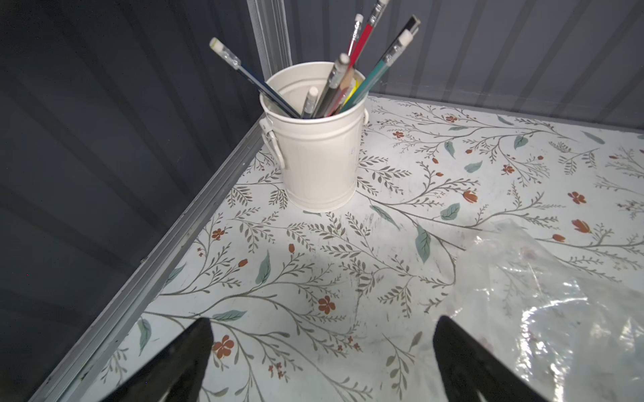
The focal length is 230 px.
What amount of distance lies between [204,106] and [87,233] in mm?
199

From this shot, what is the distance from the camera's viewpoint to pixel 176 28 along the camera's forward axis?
10.29 inches

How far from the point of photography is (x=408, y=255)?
22.5 centimetres

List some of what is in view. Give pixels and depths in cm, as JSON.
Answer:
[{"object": "bag", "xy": [540, 296], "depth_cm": 19.7}]

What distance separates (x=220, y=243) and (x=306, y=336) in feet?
0.41

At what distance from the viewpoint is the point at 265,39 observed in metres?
0.40

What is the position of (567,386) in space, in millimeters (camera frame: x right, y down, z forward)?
(177, 125, 162)

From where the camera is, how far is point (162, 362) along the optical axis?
69mm

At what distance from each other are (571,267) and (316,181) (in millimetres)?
252

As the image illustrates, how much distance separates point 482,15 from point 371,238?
0.34m

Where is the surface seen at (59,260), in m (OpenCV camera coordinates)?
(-0.241, 0.051, 0.206)

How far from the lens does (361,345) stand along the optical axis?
0.18m

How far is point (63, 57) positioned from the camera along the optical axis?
0.594 feet

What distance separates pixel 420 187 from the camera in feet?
0.90

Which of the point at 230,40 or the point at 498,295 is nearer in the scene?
the point at 498,295

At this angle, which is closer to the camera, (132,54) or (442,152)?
(132,54)

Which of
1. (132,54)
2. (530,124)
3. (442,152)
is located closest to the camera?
(132,54)

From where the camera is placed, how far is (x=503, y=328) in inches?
7.28
